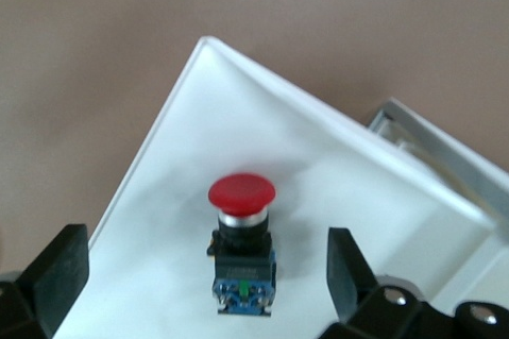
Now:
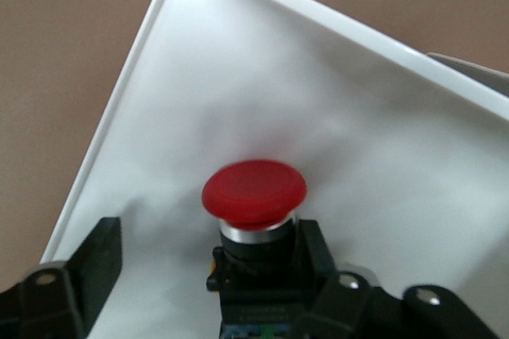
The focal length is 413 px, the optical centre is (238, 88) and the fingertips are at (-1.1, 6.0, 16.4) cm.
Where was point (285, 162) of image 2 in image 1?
[266, 178]
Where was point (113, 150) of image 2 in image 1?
[149, 162]
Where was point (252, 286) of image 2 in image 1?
[236, 254]
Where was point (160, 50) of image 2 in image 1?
[185, 101]
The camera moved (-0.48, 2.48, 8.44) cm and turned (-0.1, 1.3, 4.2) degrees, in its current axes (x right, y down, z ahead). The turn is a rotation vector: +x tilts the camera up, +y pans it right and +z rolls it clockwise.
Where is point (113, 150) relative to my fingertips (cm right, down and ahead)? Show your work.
In image 1: (149, 162)
Lens distortion: small
Without the rotation = (149, 162) rotated by (0.1, -1.3, -4.2) degrees = (145, 168)
Parallax in x = 145 − 113 = 32 px
Pixels from centre = 145 − 238 = -93 px
Depth = (focal length × move right − pixels from centre × move ahead) / parallax = (413 × (-0.48) − (-93) × 8.44) / 32 = (-198.24 − (-784.92)) / 32 = 586.68 / 32 = 18.3 cm
Right of the camera = (x − centre x) × depth / focal length = (113 − 238) × 18.3 / 413 = -5.5 cm
Down from the camera = (y − centre y) × depth / focal length = (150 − 88) × 18.3 / 413 = 2.7 cm
Offset = (right, down, depth) − fingertips = (-5.5, 2.7, 18.3) − (-1.1, 6.0, 16.4) = (-4.4, -3.3, 1.9) cm
Between the fingers? no
